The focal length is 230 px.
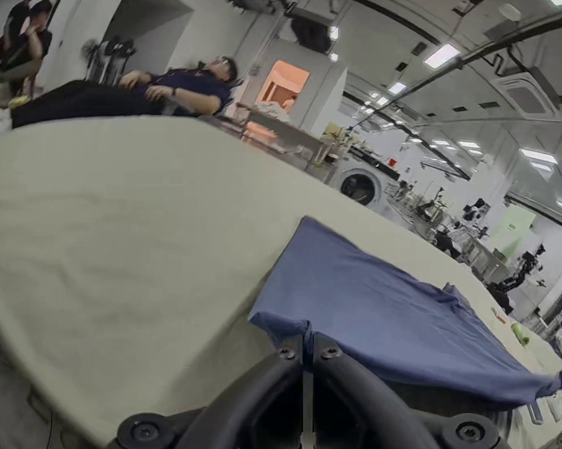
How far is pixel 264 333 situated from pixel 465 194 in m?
8.239

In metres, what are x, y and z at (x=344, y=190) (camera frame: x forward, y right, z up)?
(2.257, 0.636, 0.351)

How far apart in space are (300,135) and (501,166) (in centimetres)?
724.2

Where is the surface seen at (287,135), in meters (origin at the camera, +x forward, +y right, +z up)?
(2.091, 0.049, 0.846)

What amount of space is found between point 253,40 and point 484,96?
777.6 cm

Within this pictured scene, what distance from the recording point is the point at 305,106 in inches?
251.64

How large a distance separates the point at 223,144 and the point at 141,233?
706 millimetres

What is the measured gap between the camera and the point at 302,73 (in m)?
6.091

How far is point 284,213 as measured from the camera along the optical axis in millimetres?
564

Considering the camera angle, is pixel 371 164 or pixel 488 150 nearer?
pixel 371 164

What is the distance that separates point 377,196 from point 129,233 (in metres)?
2.239

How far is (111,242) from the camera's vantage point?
0.802ft

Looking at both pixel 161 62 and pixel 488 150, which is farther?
pixel 488 150

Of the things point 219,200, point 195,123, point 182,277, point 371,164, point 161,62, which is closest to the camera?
point 182,277

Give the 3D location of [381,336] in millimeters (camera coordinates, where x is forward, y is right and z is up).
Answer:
(280, 139, -158)

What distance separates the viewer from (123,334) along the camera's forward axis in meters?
0.166

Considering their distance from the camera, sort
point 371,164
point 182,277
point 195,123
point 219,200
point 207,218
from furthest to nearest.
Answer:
point 371,164 > point 195,123 > point 219,200 > point 207,218 > point 182,277

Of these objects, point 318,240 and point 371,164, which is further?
point 371,164

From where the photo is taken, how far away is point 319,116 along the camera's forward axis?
6456mm

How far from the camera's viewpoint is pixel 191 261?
0.950 feet

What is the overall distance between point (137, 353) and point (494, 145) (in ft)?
28.709

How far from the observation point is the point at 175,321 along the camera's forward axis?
0.678ft

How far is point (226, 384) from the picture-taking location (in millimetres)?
174
